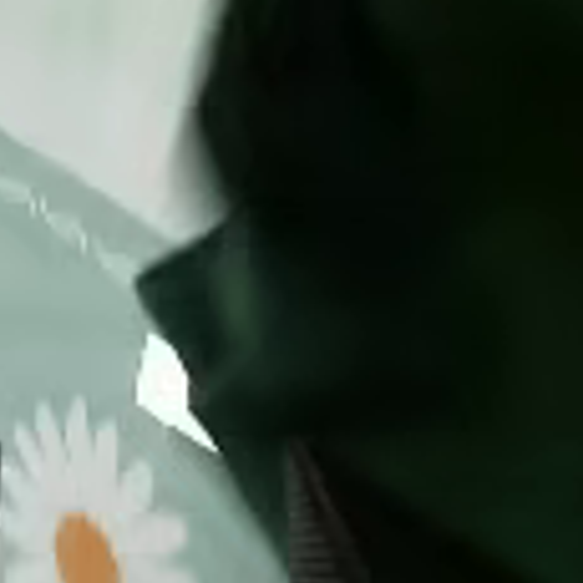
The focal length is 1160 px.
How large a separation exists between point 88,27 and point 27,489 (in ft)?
0.58

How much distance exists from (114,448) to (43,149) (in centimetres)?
10.5

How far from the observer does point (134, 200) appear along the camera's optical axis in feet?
1.18

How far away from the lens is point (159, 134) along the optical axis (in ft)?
1.14

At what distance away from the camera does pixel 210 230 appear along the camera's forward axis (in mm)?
333

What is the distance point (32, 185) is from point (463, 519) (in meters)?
0.20

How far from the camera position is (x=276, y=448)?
1.046 ft

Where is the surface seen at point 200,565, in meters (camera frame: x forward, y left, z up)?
(0.364, 0.028, -0.085)

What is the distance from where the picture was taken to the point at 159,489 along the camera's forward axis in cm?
37.3

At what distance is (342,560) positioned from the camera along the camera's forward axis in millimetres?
166

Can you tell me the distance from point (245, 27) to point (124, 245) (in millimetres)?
91

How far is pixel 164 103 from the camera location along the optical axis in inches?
13.48

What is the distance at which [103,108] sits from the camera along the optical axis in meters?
0.36

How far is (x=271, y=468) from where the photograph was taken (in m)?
0.32

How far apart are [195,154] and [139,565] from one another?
14.3cm

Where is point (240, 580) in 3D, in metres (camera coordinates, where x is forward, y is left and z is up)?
(0.350, 0.015, -0.086)

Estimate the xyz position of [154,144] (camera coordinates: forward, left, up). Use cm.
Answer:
(34.9, 4.1, 4.5)

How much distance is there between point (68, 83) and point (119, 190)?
4.3 centimetres
